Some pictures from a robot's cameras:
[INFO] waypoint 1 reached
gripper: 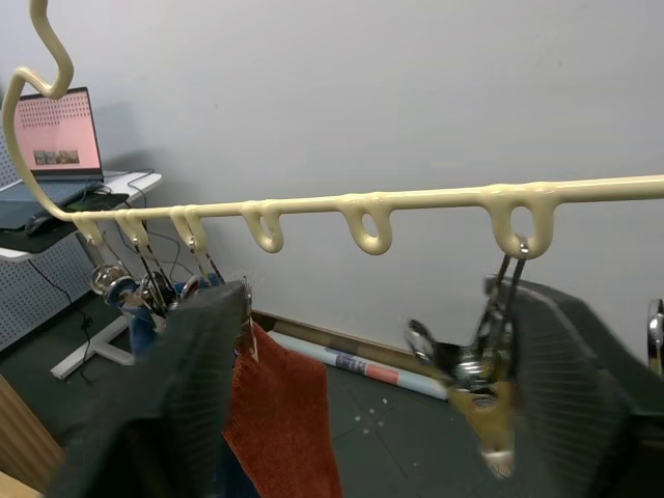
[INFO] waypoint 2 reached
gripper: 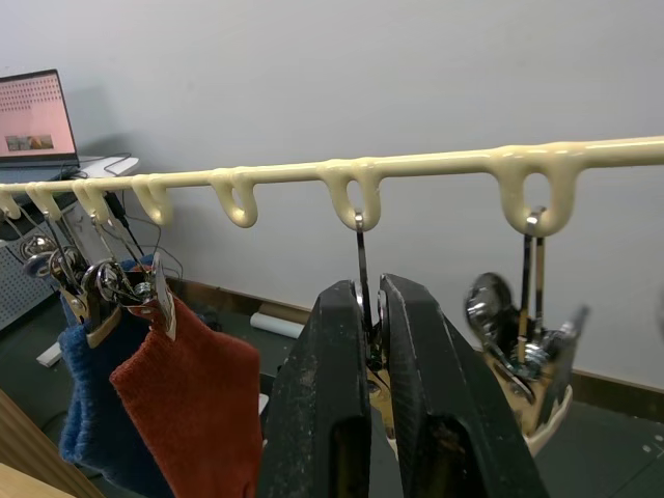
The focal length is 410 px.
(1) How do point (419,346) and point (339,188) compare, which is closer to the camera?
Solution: Point (419,346)
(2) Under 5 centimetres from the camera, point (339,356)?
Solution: No
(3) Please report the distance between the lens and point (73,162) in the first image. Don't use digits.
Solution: One hundred four centimetres
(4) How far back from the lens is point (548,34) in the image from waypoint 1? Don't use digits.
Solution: Sixty-seven centimetres
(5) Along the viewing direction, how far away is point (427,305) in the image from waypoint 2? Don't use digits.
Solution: Eight centimetres
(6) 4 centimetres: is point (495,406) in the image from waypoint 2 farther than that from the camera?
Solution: Yes
